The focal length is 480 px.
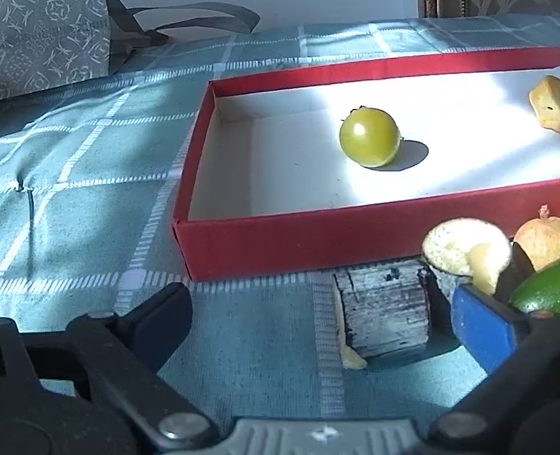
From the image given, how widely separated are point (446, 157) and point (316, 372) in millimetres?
169

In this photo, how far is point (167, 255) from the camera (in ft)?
0.764

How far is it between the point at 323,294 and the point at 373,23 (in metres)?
0.479

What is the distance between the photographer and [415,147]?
291 mm

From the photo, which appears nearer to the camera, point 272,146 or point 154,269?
point 154,269

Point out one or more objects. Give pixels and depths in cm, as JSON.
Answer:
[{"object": "green-yellow tomato", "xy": [368, 137], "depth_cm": 26.0}, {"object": "dark block", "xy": [383, 310], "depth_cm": 15.4}, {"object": "red tray", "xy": [467, 209], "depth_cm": 19.4}, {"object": "grey gift bag", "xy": [21, 37], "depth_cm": 46.5}]

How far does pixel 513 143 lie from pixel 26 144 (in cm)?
39.1

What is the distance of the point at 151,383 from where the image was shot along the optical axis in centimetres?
7.7

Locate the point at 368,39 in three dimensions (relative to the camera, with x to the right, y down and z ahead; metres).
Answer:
(0.103, -0.221, 0.523)

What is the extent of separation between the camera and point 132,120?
1.309 feet

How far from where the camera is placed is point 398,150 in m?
0.289

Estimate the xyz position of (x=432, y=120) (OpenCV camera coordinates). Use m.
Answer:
(0.106, -0.074, 0.313)

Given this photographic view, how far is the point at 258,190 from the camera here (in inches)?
10.72

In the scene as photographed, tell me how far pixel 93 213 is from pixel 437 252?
7.99 inches

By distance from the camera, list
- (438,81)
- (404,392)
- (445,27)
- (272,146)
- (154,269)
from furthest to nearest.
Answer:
(445,27) > (438,81) > (272,146) > (154,269) > (404,392)

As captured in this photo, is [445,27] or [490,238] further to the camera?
[445,27]

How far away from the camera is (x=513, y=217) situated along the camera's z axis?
0.197m

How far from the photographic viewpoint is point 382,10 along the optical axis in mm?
696
